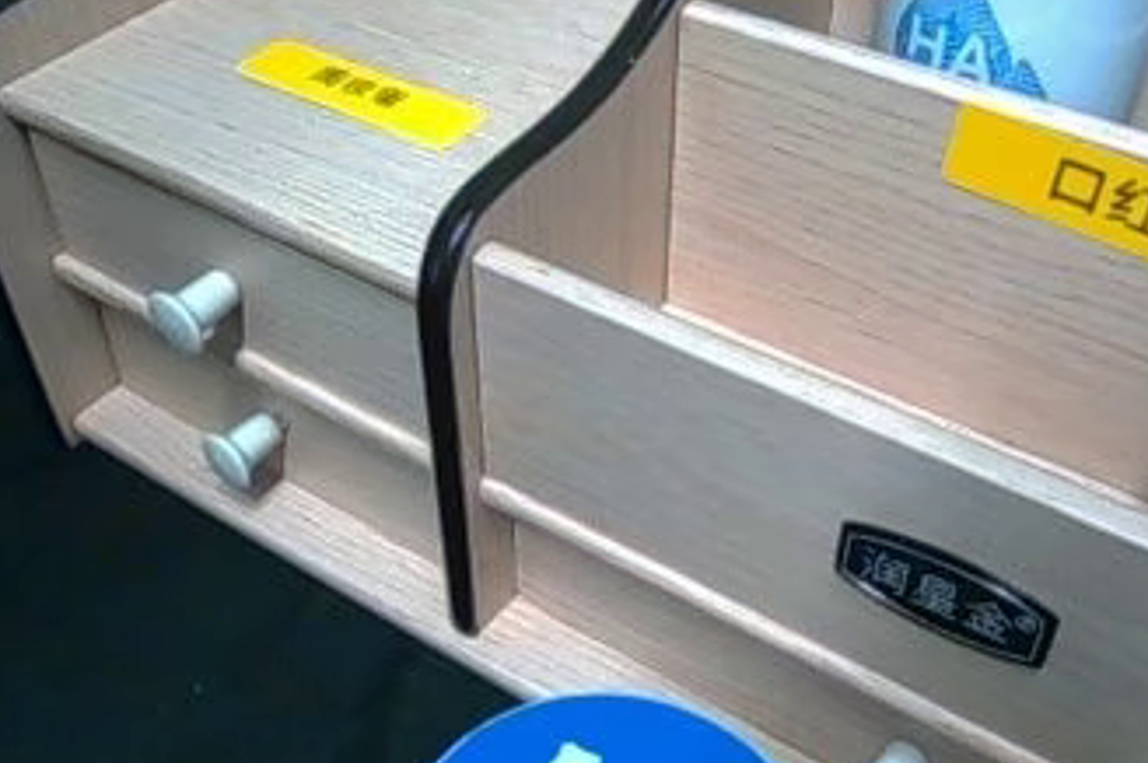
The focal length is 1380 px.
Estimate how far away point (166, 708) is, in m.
0.252
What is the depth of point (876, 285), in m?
0.229
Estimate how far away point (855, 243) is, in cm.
22.7
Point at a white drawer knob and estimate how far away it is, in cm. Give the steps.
Pixel: (187, 313)
Opposite edges: (163, 335), (225, 273)
Size in the image = sqrt((225 - 163)**2 + (335 - 273)**2) = 88 px
Actual size ~ 1.6 cm
Distance = focal length * actual size / size in the image = 1380 * 1.6 / 88 = 25.1 cm
